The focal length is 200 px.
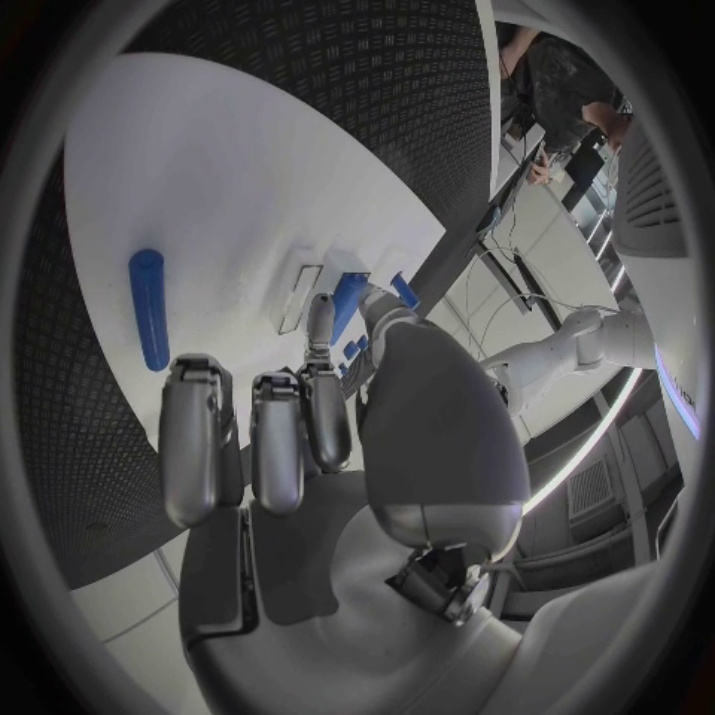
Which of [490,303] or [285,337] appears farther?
[490,303]

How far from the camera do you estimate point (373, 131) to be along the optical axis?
0.091m

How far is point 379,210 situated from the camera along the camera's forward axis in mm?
149

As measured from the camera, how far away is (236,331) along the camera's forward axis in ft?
0.419

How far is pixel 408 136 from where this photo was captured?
0.353 feet

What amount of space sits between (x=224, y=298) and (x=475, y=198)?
43.2cm

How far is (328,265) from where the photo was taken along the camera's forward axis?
0.140 m

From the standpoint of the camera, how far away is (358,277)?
15.8 cm

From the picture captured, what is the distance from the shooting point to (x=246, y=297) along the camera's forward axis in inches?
4.54

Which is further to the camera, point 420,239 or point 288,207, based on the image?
point 420,239

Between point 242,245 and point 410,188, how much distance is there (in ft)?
0.496

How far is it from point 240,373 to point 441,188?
0.885 feet

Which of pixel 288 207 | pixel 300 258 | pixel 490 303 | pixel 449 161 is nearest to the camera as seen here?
pixel 288 207

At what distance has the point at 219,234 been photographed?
0.075 m

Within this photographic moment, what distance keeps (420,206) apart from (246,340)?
0.204m

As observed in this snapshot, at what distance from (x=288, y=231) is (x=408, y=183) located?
118mm

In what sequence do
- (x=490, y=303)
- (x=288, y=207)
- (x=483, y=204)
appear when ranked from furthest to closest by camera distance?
1. (x=490, y=303)
2. (x=483, y=204)
3. (x=288, y=207)

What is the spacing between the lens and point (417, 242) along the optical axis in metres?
0.245

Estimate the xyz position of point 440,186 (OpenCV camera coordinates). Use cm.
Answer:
(10.1, -15.8, 18.8)

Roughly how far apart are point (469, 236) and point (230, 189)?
0.645 meters

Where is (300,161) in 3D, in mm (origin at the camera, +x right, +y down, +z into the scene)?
(-26, -77, 78)

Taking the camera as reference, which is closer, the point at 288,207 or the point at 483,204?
the point at 288,207

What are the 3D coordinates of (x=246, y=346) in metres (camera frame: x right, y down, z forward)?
(-0.085, -0.007, 0.148)
